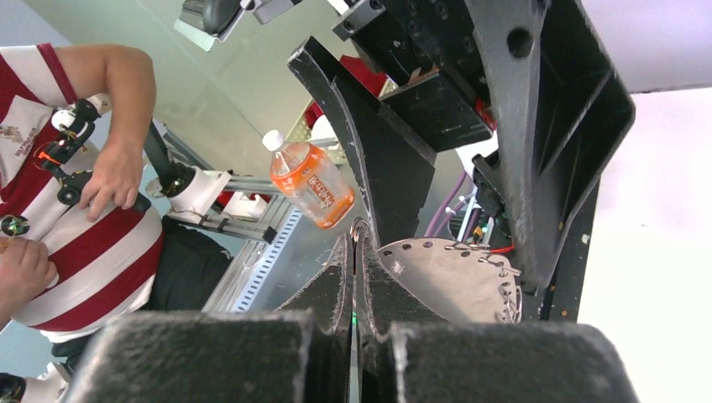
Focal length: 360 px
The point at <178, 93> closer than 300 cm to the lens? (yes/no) Yes.
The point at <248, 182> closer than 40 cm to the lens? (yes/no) No.
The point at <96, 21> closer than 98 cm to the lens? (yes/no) No.
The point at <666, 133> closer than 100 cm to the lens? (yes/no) Yes.
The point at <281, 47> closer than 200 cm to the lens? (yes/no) Yes.
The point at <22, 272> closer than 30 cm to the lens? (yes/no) No.
